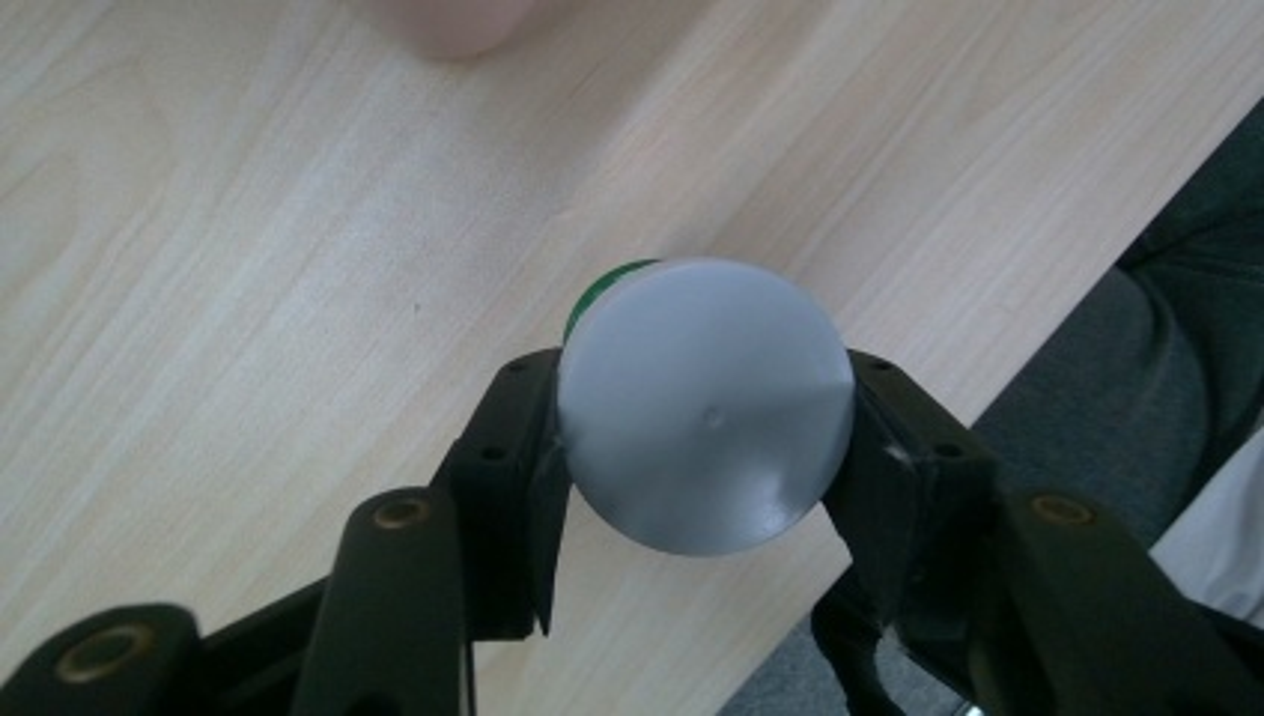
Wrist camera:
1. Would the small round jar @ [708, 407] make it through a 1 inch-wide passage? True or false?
false
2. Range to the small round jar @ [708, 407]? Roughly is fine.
8 centimeters
